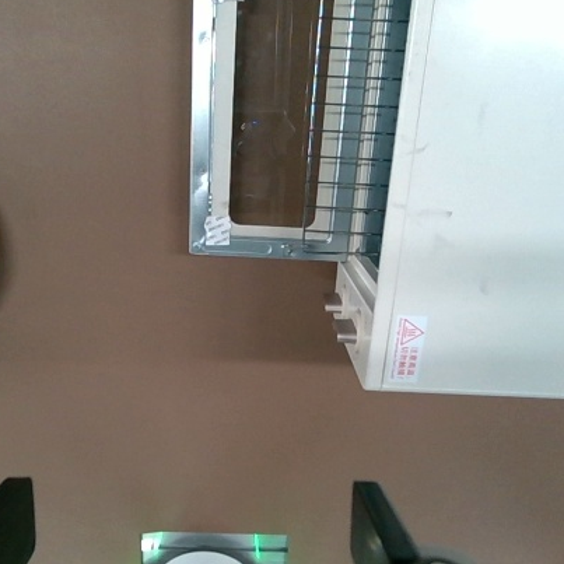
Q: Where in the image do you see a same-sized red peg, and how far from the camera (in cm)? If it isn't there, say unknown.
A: unknown
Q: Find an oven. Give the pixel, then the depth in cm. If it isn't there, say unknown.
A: (524, 170), 36.0 cm
